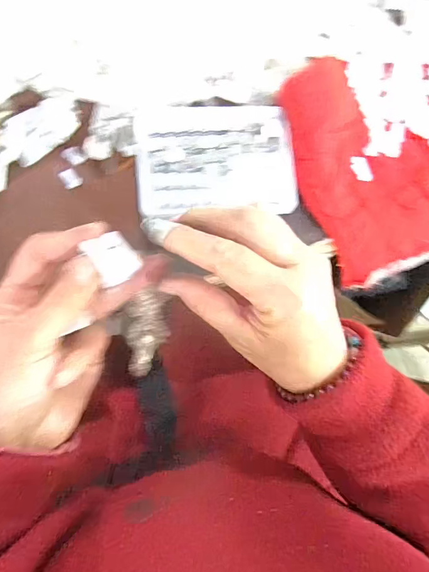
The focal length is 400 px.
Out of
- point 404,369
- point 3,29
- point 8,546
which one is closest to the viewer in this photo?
point 8,546

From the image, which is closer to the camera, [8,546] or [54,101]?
[8,546]

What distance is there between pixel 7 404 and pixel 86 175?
0.218m

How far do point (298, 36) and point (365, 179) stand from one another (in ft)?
0.487

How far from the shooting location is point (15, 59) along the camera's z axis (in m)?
0.338

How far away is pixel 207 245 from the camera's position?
0.670 feet

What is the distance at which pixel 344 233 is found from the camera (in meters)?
0.370

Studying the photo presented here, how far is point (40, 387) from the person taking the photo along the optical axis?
217 millimetres

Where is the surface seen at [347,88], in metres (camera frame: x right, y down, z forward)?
(0.127, -0.189, 0.382)

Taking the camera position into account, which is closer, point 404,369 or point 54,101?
point 54,101

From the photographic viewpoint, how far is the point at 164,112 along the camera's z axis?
1.170 ft

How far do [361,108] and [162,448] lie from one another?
0.367 m

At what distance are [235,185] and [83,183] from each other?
136mm

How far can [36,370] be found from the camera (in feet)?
0.702

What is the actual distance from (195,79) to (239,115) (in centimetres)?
5.6

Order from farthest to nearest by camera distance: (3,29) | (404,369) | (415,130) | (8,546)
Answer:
1. (404,369)
2. (415,130)
3. (3,29)
4. (8,546)

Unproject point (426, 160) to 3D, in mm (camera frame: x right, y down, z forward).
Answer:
(203, -120, 383)

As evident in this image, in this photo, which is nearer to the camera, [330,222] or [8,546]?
[8,546]

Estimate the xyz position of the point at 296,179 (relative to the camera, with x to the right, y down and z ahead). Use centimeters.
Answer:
(7.3, -9.5, 35.3)

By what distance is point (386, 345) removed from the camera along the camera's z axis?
1086mm

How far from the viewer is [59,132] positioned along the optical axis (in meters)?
0.351

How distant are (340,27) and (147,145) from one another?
0.219m

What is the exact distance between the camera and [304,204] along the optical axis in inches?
14.19
